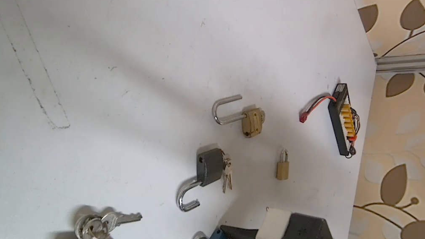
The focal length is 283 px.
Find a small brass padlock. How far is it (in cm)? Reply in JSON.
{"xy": [283, 166], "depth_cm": 41.5}
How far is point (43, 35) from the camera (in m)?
0.18
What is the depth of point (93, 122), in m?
0.20
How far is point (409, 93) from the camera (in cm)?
80.6
